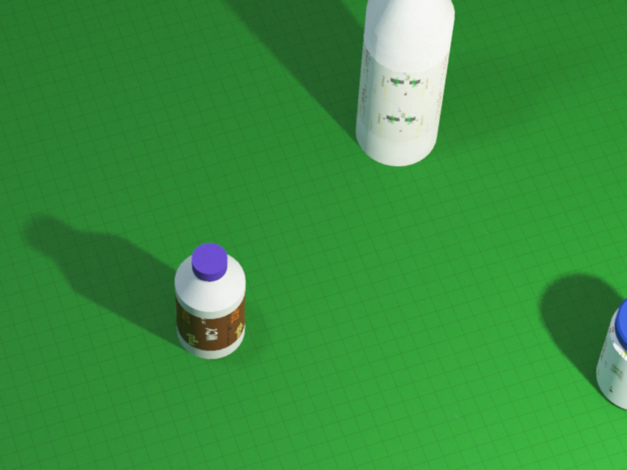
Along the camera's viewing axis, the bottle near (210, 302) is 1.81 metres out.
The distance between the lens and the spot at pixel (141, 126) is 2.01 metres.
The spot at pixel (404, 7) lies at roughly 1.81 metres from the camera.
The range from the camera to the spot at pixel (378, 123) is 1.94 metres.
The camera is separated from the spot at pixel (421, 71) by 1.87 metres.
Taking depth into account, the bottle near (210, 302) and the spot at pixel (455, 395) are 0.24 metres apart.
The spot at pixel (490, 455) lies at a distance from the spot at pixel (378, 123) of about 0.32 metres.
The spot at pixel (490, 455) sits 1.85 metres from the camera.
